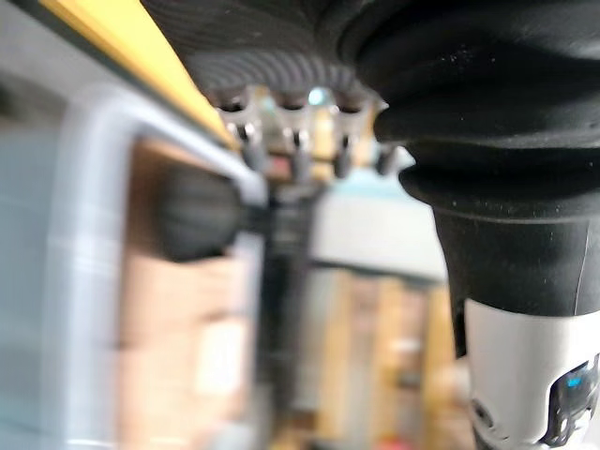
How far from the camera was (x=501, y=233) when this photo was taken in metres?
0.06

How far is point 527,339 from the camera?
0.204 feet

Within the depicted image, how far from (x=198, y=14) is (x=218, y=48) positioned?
1.0 centimetres

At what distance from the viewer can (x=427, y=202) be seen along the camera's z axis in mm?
67

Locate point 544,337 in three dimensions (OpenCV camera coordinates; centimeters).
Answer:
(4.9, 2.2, 6.0)

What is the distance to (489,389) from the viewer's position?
7.1cm

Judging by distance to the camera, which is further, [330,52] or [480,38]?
[330,52]

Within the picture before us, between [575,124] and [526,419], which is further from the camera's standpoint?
[526,419]

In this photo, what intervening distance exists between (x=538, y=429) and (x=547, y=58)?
0.256 feet

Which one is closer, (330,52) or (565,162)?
(565,162)

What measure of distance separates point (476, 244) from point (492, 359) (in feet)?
0.10

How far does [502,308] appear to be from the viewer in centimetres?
6.5

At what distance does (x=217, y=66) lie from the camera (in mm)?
84

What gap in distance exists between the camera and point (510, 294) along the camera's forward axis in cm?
6.2

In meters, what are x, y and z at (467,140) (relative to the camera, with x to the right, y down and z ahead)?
(0.028, -0.017, 0.052)

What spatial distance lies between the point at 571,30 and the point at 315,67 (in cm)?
5.9

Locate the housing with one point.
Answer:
(192, 215)

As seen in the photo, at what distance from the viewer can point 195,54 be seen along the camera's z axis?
3.10 inches
